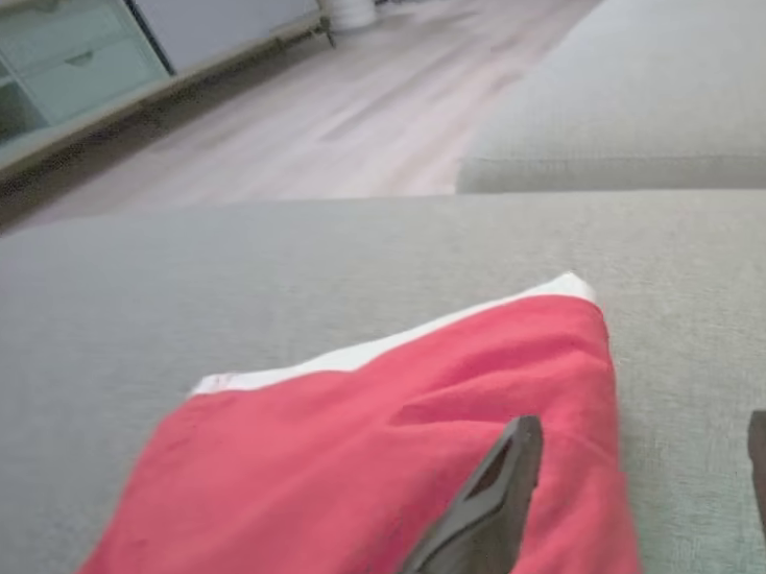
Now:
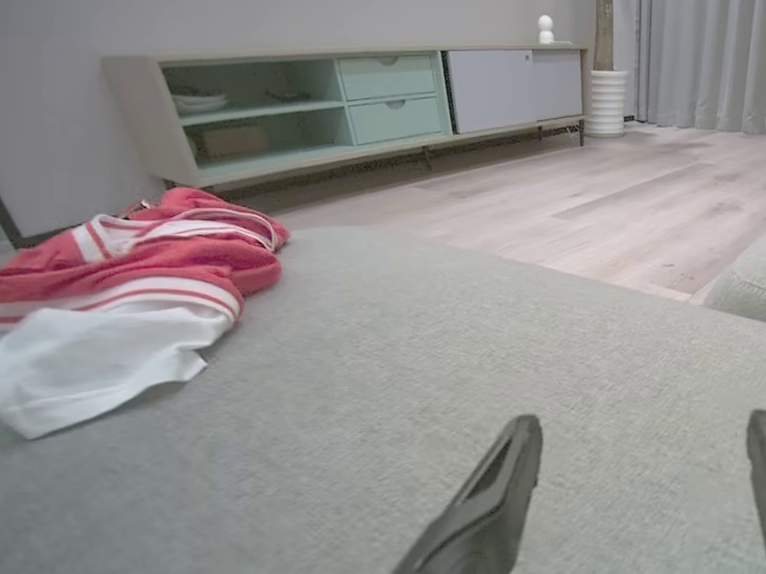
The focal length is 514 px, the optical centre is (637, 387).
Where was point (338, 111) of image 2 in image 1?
[11, 88]
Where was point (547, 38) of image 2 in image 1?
out of view
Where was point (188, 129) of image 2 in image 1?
out of view
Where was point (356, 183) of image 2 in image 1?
[77, 168]
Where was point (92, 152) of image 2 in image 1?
out of view
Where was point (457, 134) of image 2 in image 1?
[175, 74]
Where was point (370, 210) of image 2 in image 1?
[105, 195]
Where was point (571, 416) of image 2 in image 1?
[254, 333]
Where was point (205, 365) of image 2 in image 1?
out of view
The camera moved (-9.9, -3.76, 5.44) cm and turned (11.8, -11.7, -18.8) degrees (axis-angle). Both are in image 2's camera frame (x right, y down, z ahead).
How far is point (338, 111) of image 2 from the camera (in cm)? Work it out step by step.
Match in image 1: (11, 88)
Lens distortion: too large to triangulate
Estimated depth ≈ 184.7 cm
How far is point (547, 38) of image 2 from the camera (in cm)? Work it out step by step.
Match in image 1: out of view, so can't triangulate
Estimated depth ≈ 276.0 cm
